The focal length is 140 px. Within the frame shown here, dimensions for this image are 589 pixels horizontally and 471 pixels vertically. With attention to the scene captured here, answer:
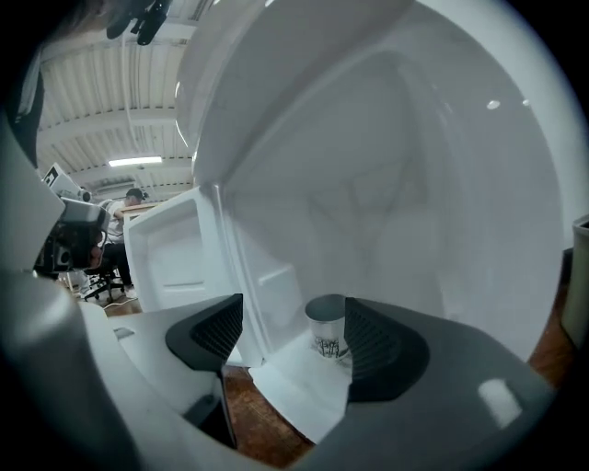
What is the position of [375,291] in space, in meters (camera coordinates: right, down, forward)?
(0.152, 0.112, 0.221)

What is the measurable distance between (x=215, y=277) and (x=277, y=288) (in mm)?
108

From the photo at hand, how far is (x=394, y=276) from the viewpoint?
19.6 cm

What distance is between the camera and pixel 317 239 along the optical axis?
0.303 metres

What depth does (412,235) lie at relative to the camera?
172 millimetres

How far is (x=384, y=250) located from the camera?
0.207 m

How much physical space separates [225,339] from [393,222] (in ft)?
0.817

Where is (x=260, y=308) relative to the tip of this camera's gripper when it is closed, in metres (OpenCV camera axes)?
(-0.047, 0.079, 0.105)

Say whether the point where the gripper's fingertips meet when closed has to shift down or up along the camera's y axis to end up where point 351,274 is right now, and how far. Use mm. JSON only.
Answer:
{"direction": "down", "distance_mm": 35}

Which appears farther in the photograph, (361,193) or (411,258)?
(361,193)

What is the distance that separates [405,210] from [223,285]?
31.3 centimetres

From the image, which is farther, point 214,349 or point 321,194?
point 321,194

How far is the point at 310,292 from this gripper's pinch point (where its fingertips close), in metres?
0.201

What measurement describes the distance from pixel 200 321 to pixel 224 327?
23 millimetres

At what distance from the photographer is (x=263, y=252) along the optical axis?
0.232 meters

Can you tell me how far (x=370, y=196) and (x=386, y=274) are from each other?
0.137 metres

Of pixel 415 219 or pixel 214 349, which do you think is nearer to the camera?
pixel 214 349

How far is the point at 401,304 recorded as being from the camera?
186mm

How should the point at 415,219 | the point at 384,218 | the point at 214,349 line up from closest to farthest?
the point at 214,349, the point at 415,219, the point at 384,218

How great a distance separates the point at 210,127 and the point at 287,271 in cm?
24.3

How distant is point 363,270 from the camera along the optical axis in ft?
0.773

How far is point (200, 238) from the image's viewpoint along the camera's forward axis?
244mm

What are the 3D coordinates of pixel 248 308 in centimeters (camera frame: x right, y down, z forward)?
(-7.2, 12.6, 20.0)

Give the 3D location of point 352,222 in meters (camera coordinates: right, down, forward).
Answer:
(0.110, -0.015, 0.243)

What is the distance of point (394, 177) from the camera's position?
0.182 meters

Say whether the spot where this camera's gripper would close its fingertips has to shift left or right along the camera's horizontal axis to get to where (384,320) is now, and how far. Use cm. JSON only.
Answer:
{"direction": "right", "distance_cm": 4.9}

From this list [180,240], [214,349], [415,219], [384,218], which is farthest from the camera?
[180,240]
